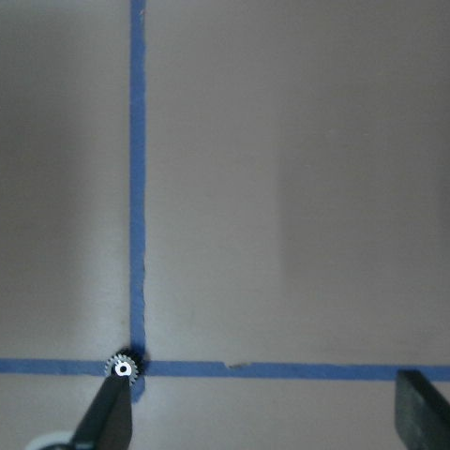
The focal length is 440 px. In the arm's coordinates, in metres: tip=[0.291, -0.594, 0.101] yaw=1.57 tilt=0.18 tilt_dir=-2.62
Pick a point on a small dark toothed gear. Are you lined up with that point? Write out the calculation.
Small dark toothed gear: at (125, 363)
Where the gripper would land: (263, 326)
Gap right in the image ≈ -0.087 m
Gap up in the image ≈ -0.022 m
Image right, in the arm's axes = (cos(yaw), sin(yaw)) = (cos(1.57), sin(1.57)) = (0.001, 1.000)
Image up, in the arm's axes = (-sin(yaw), cos(yaw)) = (-1.000, 0.001)
Move = gap right · image right + gap up · image up = -0.087 · (0.001, 1.000) + (-0.022) · (-1.000, 0.001) = (0.022, -0.087) m
New position = tip + move = (0.291, -0.594) + (0.022, -0.087) = (0.313, -0.681) m
Length of the move = √(0.022² + (-0.087)²) = 0.090 m
Lined up (within 0.02 m)? 0.090 ≥ 0.02, so no
